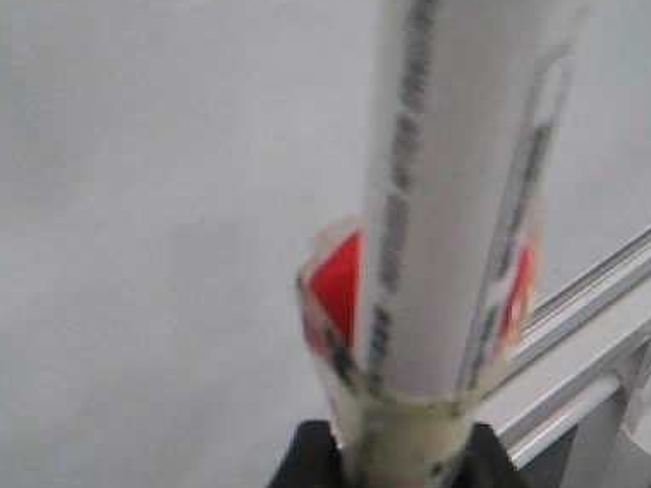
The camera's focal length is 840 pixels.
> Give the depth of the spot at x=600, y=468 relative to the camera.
It's about 40.6 centimeters away.
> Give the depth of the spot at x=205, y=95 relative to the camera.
It's about 12.2 centimeters away.
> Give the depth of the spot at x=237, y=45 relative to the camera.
It's about 12.0 centimeters away.
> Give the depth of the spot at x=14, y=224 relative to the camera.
It's about 11.7 centimeters away.
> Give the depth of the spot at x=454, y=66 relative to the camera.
It's about 5.5 centimeters away.
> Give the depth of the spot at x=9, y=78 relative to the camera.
It's about 10.3 centimeters away.
